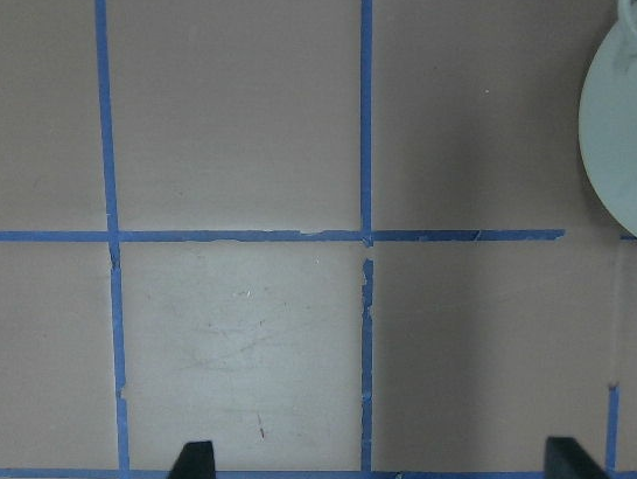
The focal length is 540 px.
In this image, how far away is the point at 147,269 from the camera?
51.7 cm

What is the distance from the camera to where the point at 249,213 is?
0.508m

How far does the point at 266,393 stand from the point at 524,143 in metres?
0.339

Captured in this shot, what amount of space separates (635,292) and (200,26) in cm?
47.2

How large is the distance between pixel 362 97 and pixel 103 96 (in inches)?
9.31

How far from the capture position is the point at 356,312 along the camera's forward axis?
0.513 metres

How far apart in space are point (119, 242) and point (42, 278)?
83 mm

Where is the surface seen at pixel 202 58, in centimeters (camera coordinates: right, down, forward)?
(-10.5, -16.3, 49.6)

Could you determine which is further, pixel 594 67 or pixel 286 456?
pixel 286 456

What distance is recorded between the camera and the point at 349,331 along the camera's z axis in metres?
0.515

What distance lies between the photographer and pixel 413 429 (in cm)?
52.2

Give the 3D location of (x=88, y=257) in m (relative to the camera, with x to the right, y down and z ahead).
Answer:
(-0.218, 0.017, 0.518)

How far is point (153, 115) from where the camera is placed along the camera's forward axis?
0.503 meters

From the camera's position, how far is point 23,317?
0.527 m

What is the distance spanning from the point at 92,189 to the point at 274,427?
0.285 m

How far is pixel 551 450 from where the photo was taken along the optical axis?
13.7cm

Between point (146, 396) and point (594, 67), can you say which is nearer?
point (594, 67)

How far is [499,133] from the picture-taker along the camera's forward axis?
491 mm

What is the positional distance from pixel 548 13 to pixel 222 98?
0.992ft

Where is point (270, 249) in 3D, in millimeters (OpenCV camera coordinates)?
(-46, 9, 510)
